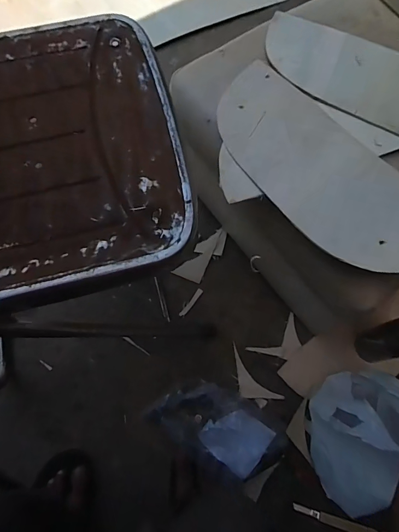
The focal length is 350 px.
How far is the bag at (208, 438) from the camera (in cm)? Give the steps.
Edges: (171, 392), (268, 467)
Actual size ~ 22.7 cm
Size in the image = sqrt((268 - 171)**2 + (467 - 392)**2) = 123 px
Depth = focal length * actual size / size in the image = 350 * 22.7 / 123 = 64.6 cm
